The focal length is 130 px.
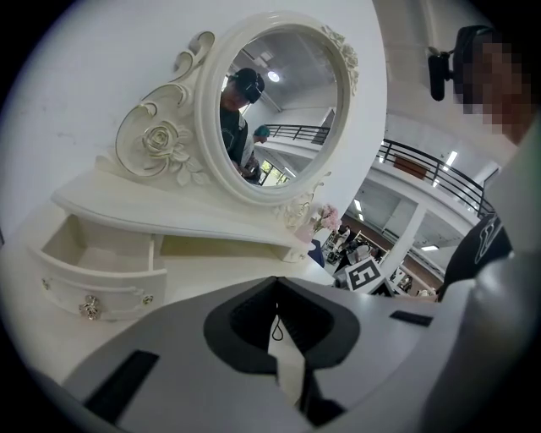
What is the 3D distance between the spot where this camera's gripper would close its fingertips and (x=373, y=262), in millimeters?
190

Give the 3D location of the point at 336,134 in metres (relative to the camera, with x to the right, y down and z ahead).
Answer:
(0.272, -0.346, 0.457)

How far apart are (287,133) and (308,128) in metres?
0.901

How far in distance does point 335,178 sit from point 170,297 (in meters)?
0.730

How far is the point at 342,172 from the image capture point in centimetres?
62.9

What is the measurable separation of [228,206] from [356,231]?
563.8 cm

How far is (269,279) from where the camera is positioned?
3.93 inches

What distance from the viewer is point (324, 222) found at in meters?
0.567

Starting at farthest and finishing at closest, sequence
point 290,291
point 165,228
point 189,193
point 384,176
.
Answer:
point 384,176, point 189,193, point 165,228, point 290,291

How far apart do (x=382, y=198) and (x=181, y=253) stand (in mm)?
4398

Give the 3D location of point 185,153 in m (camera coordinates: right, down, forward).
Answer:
(-0.176, -0.127, 0.215)

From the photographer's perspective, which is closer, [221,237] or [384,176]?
[221,237]

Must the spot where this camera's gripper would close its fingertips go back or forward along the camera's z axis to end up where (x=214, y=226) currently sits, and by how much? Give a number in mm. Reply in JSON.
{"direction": "forward", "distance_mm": 128}

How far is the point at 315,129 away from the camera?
382.1cm

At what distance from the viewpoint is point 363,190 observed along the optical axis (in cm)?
346.9

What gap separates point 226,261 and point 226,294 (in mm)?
254

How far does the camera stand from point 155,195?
0.196m

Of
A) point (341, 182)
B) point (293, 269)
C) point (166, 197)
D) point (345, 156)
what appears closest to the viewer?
point (166, 197)

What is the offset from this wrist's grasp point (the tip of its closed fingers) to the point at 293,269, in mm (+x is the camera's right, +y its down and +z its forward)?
(75, 152, 357)

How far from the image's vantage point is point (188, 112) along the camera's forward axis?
0.569 feet

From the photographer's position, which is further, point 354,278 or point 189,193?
point 189,193

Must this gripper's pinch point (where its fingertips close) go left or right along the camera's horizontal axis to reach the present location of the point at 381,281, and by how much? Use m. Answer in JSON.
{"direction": "right", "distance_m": 0.156}

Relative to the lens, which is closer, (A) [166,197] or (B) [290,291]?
(B) [290,291]

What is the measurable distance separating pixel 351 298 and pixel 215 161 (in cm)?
30.3

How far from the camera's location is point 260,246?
48.1cm

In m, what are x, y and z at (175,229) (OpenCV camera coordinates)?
(-0.143, 0.020, 0.163)

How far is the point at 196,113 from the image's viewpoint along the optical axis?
0.587ft
